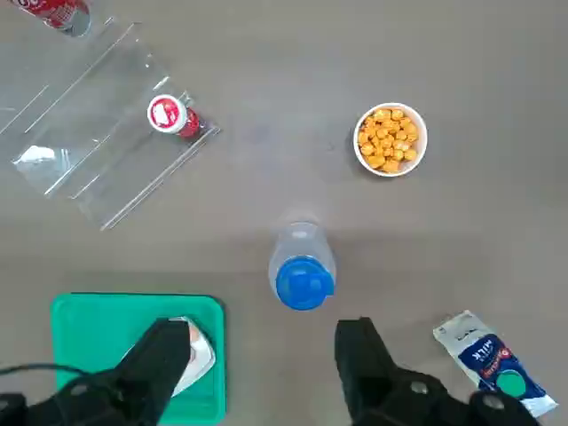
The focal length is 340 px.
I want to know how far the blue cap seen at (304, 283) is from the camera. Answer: About 39.5cm.
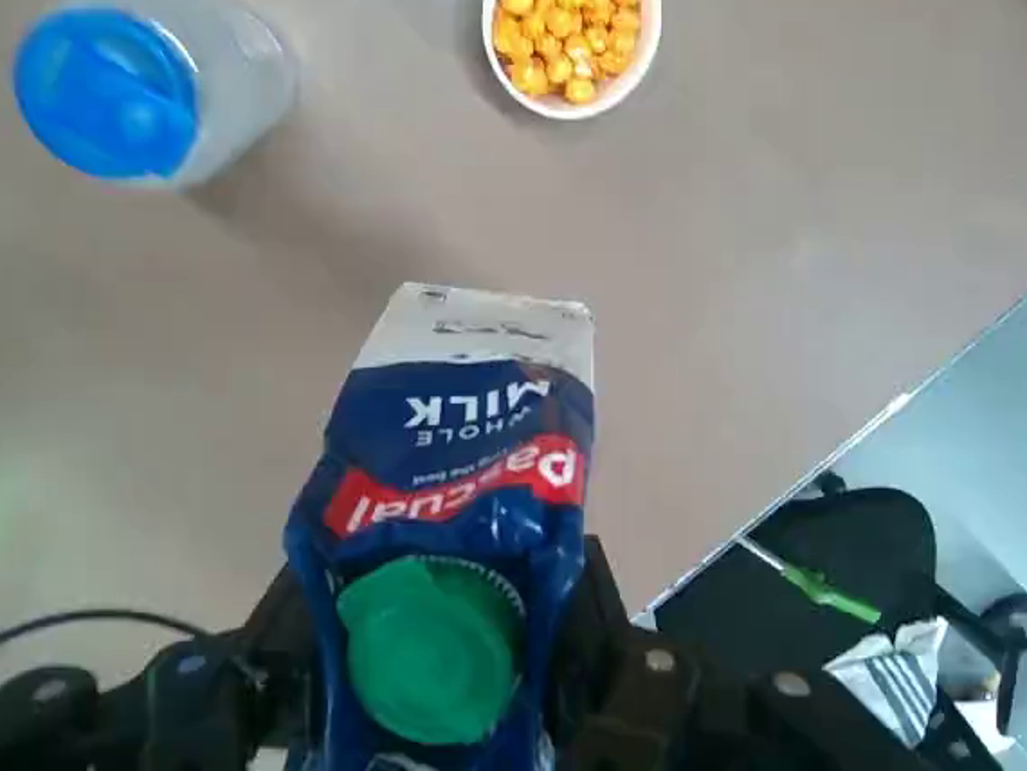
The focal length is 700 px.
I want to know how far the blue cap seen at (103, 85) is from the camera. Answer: About 25.8cm.
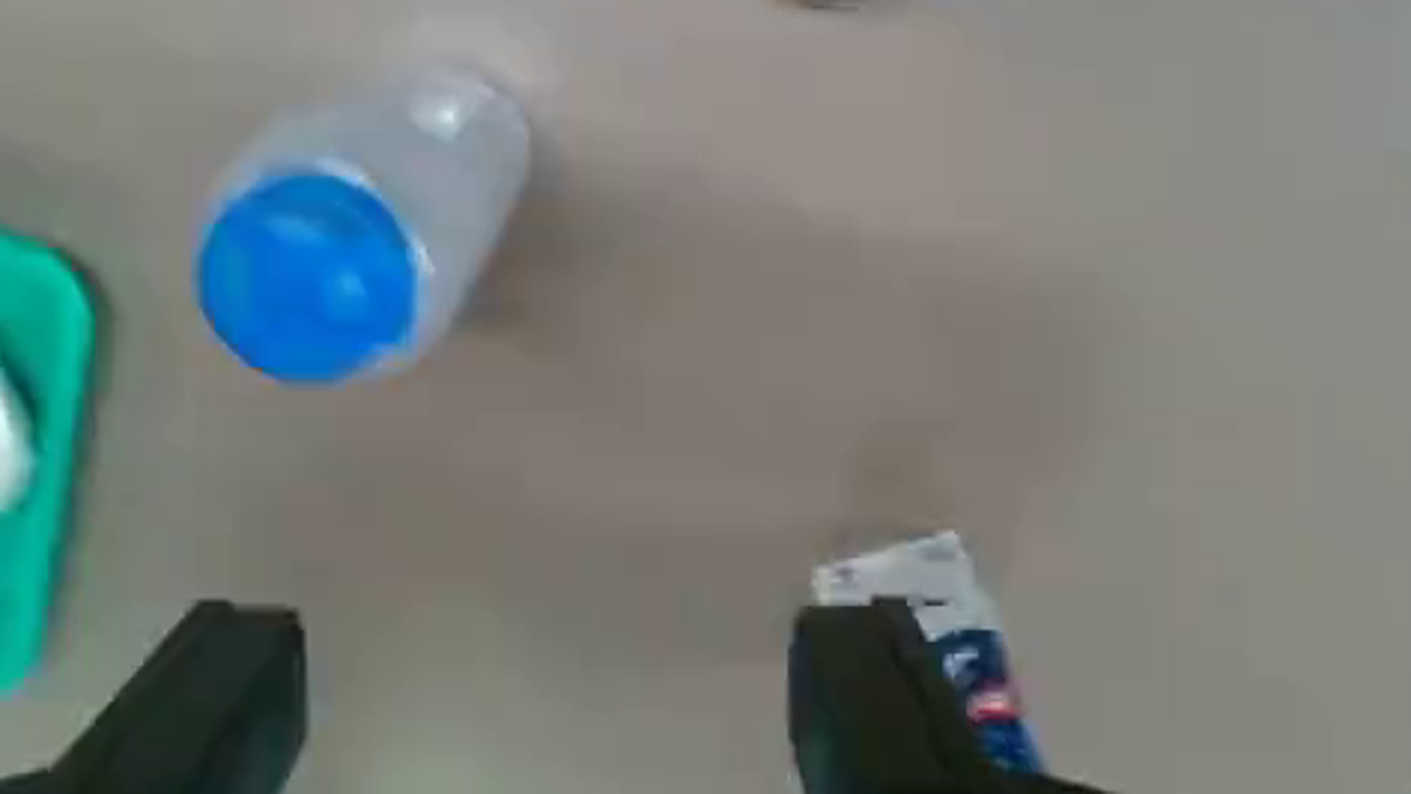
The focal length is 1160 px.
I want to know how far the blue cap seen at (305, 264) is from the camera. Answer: About 33.3cm.
